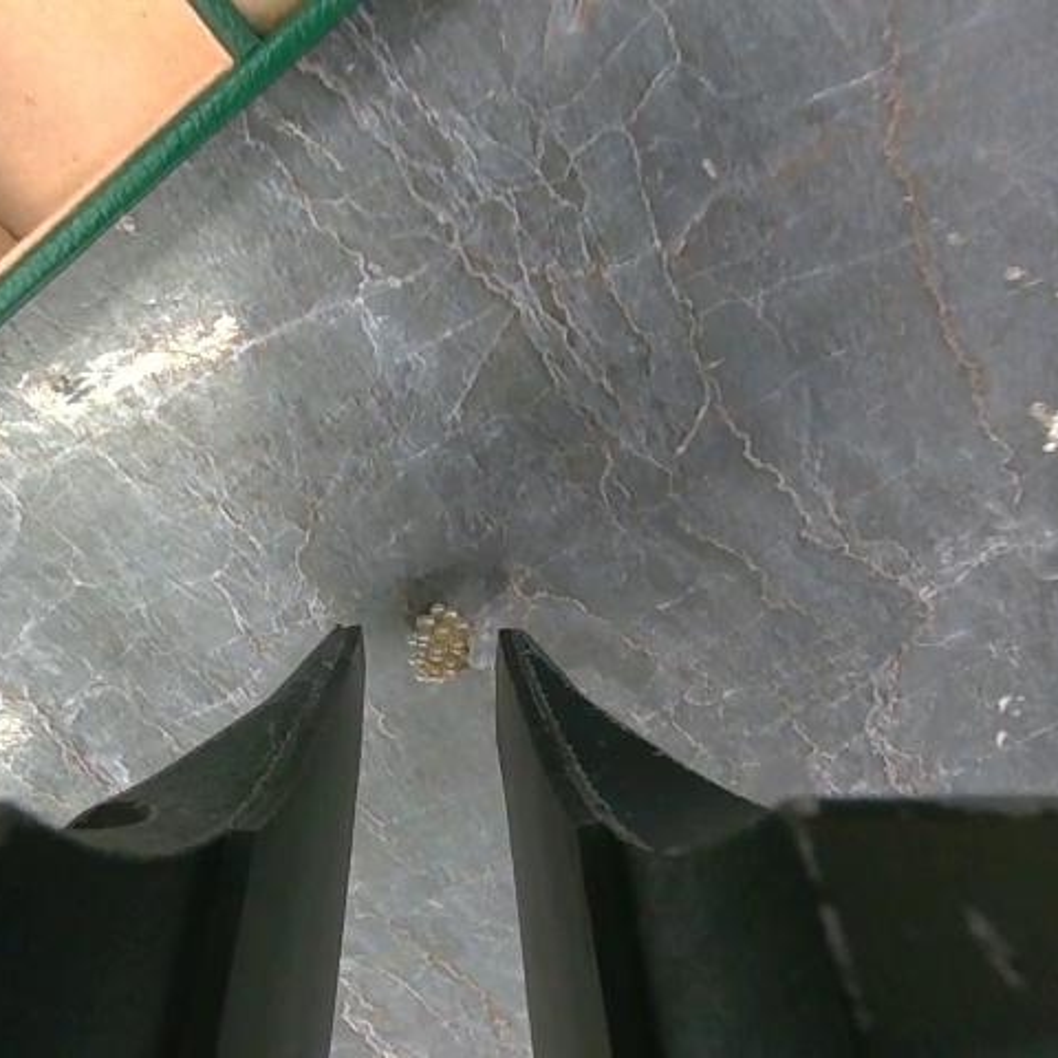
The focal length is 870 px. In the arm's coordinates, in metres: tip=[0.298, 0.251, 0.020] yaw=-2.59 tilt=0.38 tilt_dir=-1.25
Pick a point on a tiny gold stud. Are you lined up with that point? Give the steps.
Tiny gold stud: at (441, 642)
Going straight down, the gripper lands at: (425, 631)
Gap right in the picture ~ 0.003 m
Gap up in the picture ~ -0.002 m
Picture right, in the arm's axes = (cos(yaw), sin(yaw)) = (cos(-2.59), sin(-2.59)) = (-0.852, -0.524)
Picture up, in the arm's axes = (-sin(yaw), cos(yaw)) = (0.524, -0.852)
Move = gap right * picture right + gap up * picture up = 0.003 * (-0.852, -0.524) + (-0.002) * (0.524, -0.852) = (-0.004, 0.000) m
Target = tip + move = (0.298, 0.251) + (-0.004, 0.000) = (0.294, 0.251) m
Distance to move = sqrt((-0.004)**2 + 0.000**2) = 0.004 m
Lined up (within 0.02 m)? 0.004 < 0.02, so yes
